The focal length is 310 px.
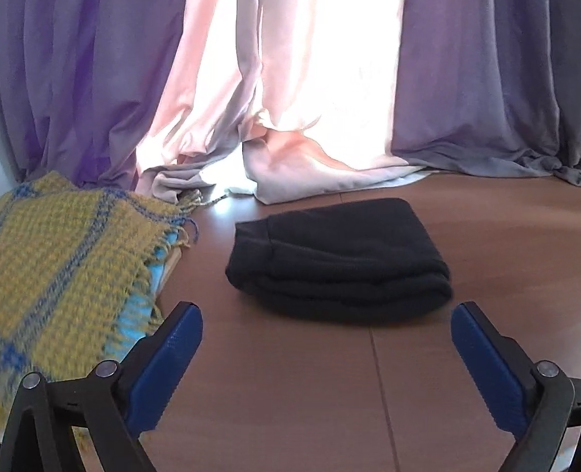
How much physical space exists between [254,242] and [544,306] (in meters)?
0.410

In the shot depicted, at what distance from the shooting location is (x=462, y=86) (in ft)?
1.653

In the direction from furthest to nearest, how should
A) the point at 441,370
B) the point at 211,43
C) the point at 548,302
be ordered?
1. the point at 211,43
2. the point at 548,302
3. the point at 441,370

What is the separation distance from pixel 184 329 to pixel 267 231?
1.012 feet

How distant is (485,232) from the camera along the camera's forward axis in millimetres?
473

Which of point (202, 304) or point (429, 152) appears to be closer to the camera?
point (202, 304)

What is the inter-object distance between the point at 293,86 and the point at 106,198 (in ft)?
1.300

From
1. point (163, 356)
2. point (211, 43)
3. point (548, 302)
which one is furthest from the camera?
point (211, 43)

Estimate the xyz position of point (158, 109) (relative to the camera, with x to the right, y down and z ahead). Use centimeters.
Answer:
(-26.9, -24.2, 53.8)

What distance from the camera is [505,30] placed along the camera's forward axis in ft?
1.479

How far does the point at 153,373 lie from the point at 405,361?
296 millimetres

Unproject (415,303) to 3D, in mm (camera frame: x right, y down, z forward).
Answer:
(145, 82, 340)

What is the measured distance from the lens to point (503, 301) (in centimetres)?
34.3

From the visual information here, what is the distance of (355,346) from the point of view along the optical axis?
0.330 m

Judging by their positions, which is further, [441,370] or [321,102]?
[321,102]

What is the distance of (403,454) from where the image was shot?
21.8 cm

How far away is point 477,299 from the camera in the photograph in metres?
0.356

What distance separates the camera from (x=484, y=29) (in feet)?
1.333

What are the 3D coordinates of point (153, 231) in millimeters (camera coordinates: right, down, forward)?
(-237, -4, 501)

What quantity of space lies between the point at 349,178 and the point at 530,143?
54.3cm

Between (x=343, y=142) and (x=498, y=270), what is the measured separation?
405 millimetres

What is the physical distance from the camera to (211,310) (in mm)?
395

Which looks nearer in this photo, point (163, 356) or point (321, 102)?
point (163, 356)
